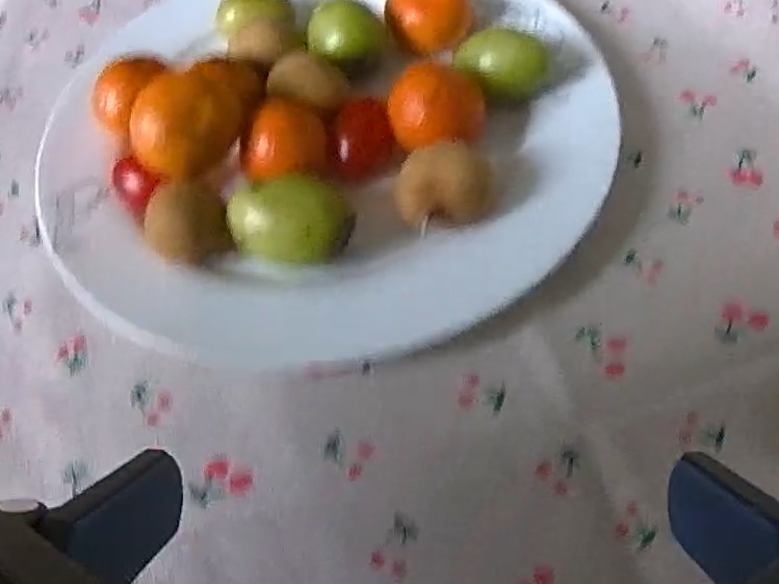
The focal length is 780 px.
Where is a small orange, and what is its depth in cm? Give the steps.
Location: (436, 102)
Opposite edges: (387, 110), (483, 96)
Span in the image = √((483 - 387)² + (110 - 96)²) = 97 px
Actual span ≈ 3.1 cm
Distance = focal length × actual span / span in the image = 780 × 3.1 / 97 = 24.9 cm
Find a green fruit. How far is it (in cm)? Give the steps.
Location: (291, 219)
Opposite edges: (227, 219), (354, 219)
Span in the image = 354 - 227 = 127 px
Actual span ≈ 3.7 cm
Distance = focal length × actual span / span in the image = 780 × 3.7 / 127 = 22.7 cm
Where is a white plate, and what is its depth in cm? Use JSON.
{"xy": [401, 289], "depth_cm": 22.2}
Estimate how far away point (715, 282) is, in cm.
22.6
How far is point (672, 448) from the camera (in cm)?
19.5
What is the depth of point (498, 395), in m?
0.21
